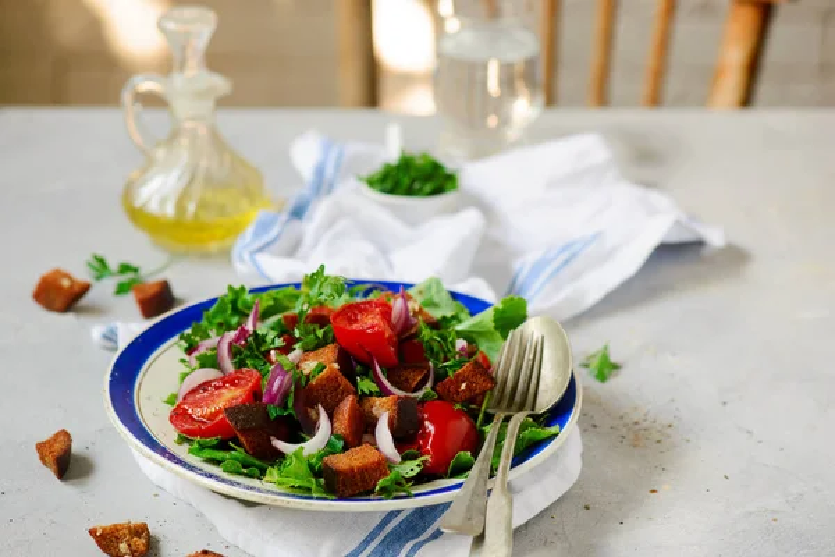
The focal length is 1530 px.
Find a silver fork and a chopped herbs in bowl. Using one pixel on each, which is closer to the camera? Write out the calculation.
Silver fork: at (501, 404), depth ≈ 81.8 cm
Chopped herbs in bowl: at (414, 188), depth ≈ 106.4 cm
Depths: 81.8 < 106.4
Answer: silver fork
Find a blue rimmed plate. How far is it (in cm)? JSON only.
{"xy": [159, 436], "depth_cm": 78.9}
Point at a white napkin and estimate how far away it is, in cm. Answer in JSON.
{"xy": [504, 227], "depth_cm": 108.2}
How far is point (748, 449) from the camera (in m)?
0.85
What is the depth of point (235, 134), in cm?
126.1
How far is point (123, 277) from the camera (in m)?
1.01
